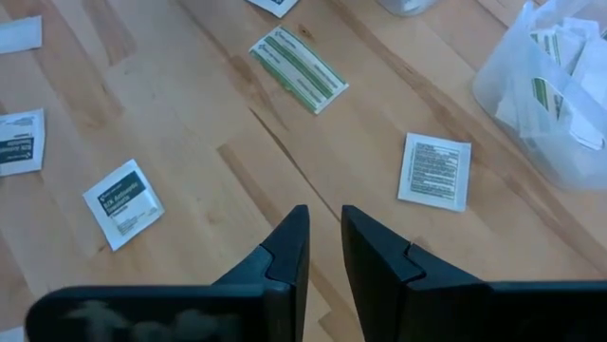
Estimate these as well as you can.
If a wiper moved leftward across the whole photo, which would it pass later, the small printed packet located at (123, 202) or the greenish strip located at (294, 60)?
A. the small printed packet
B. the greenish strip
A
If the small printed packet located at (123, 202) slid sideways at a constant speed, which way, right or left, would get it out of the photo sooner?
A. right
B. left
B
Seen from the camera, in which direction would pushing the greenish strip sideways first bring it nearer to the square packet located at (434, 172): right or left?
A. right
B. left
A
